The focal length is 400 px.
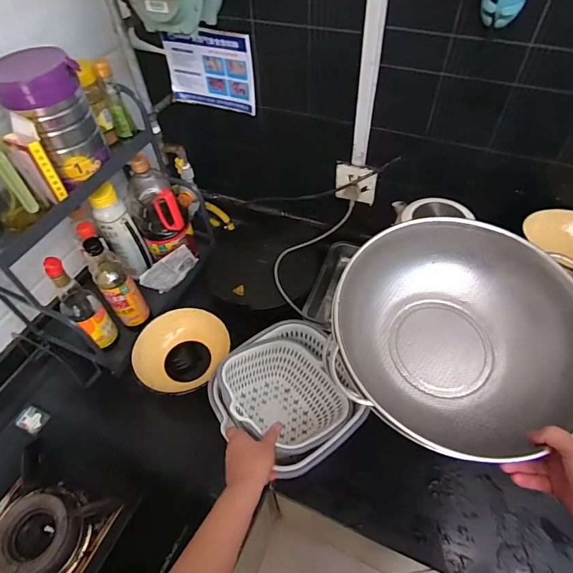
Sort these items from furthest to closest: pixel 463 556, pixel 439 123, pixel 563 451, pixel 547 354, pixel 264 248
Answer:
1. pixel 264 248
2. pixel 439 123
3. pixel 463 556
4. pixel 547 354
5. pixel 563 451

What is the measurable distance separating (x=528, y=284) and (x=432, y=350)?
152 mm

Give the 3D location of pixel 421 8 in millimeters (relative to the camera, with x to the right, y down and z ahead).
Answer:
(203, -415, 606)

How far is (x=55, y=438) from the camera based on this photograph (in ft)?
2.445

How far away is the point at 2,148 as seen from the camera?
581 mm

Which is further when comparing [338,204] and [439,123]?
[338,204]

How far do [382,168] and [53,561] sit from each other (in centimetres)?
89.9

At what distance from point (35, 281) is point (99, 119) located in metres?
0.352

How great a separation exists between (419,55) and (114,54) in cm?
56.8

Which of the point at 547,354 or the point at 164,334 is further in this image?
the point at 164,334

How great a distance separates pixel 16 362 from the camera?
81.9cm

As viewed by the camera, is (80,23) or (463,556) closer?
(463,556)

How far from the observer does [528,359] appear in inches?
20.24

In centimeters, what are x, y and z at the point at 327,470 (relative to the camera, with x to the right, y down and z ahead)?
(7.5, 33.4, 70.8)

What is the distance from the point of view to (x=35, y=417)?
2.495 feet

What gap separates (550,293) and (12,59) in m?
0.840

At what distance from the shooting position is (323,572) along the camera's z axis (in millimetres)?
1176

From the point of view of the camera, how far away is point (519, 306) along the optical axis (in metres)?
0.537

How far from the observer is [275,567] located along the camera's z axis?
3.747 ft

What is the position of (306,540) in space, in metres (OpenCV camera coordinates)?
(0.063, 0.787, 1.204)

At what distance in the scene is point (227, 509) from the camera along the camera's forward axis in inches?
17.44

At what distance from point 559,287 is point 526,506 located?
0.393m

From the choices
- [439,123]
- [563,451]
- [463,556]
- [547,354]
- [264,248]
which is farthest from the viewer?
[264,248]
